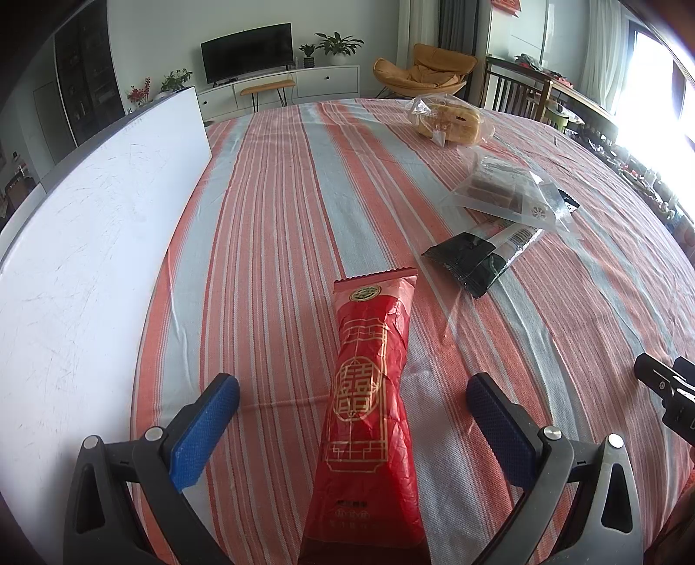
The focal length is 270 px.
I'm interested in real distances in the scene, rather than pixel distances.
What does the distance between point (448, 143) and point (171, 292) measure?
1.101 feet

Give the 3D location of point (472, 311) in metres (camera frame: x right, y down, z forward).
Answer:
(0.068, 0.007, 0.139)

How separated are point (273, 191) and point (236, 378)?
16.1 centimetres

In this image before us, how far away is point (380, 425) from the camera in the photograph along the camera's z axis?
7.3 cm

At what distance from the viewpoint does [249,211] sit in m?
0.195

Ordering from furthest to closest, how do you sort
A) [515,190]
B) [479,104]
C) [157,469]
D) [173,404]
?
[479,104], [515,190], [173,404], [157,469]

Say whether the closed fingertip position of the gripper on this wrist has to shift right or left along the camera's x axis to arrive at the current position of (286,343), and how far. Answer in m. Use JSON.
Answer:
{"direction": "left", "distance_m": 0.032}

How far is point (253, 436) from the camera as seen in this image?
102 mm

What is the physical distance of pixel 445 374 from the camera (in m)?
0.118

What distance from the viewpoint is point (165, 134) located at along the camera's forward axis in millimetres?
153

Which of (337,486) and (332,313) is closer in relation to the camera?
(337,486)

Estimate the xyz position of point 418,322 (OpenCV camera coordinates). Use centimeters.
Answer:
(3.5, 1.2, 13.5)

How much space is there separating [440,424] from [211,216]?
0.219 m

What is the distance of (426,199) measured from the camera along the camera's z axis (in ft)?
0.659

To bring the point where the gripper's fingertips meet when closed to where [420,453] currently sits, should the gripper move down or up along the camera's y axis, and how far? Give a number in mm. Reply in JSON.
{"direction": "down", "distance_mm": 31}

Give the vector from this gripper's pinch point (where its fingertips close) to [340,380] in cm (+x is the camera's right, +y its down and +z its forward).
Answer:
(-0.3, -0.7, -4.3)

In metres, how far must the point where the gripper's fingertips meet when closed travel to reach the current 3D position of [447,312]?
0.060

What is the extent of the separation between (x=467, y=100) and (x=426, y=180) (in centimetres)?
266.3

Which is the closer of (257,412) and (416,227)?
(257,412)

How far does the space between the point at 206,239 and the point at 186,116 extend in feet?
0.507

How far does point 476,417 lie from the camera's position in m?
0.098

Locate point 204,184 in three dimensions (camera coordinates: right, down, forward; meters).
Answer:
(-0.153, -0.119, 0.231)

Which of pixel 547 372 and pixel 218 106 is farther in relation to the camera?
pixel 218 106

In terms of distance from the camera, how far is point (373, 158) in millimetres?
245

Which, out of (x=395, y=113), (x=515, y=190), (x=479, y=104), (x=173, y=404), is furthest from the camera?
(x=479, y=104)

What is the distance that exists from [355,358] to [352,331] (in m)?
0.013

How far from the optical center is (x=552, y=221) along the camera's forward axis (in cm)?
15.1
